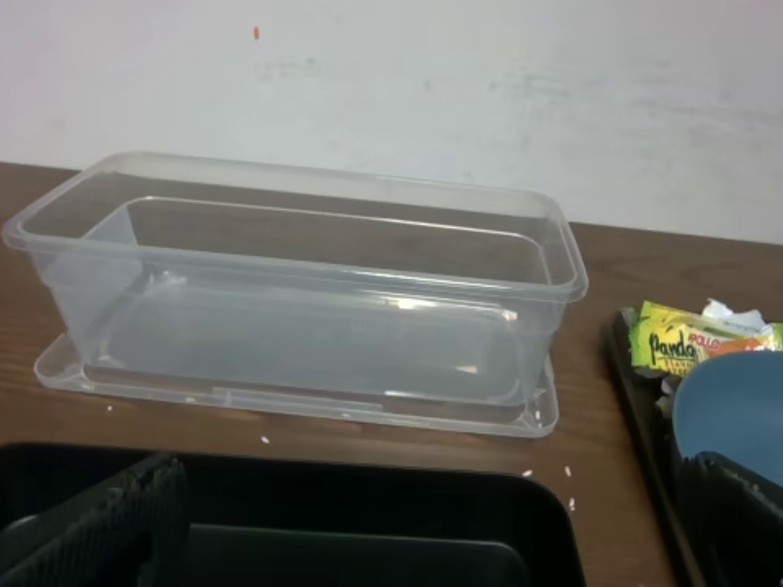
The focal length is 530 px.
For it to be horizontally centred in the picture, the snack wrapper would have to travel to the left.
Sideways direction for the black tray at x=318, y=524 to reach alignment with the gripper, in image terms: right.
The vertical direction in the picture that takes the snack wrapper to the black tray at x=318, y=524 is down.
